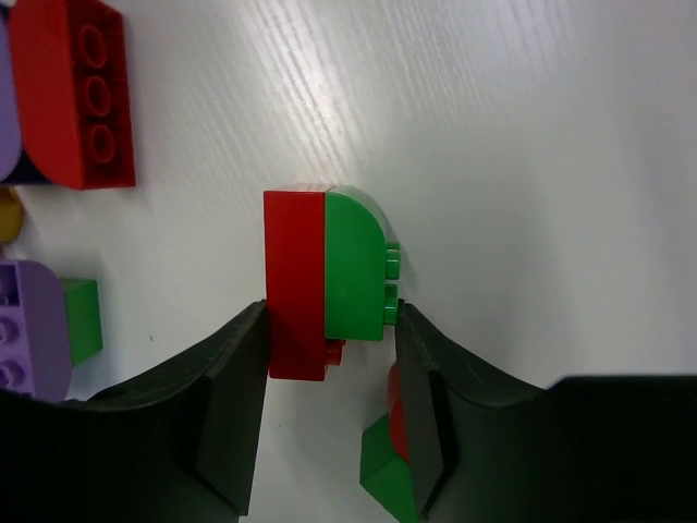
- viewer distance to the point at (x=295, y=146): 161 mm
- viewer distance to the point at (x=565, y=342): 170 mm
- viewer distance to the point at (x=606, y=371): 172 mm
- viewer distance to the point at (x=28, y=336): 144 mm
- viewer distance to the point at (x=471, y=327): 172 mm
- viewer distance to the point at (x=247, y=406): 112 mm
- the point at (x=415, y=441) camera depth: 106 mm
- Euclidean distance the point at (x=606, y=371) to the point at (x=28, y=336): 216 mm
